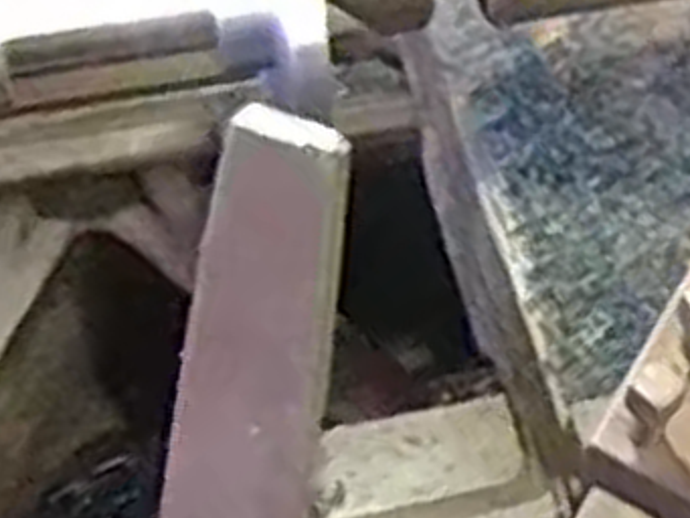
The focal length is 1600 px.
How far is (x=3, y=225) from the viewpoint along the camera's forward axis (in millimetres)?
961

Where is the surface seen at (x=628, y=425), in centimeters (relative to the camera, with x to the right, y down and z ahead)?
(8.9, 5.2, 50.3)

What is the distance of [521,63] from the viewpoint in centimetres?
82.7

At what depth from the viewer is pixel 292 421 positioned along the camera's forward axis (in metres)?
0.286

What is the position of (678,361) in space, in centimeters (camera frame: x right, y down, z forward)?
(10.9, 3.4, 52.4)

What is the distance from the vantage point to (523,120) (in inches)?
31.91

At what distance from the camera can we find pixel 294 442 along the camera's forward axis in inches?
11.35

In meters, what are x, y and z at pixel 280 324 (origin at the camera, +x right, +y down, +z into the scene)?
(-0.011, 0.011, 0.277)

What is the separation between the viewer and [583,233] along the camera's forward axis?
2.521 feet

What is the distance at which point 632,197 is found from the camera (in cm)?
77.8

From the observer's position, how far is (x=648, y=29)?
0.843 m

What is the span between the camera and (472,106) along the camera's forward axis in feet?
2.687
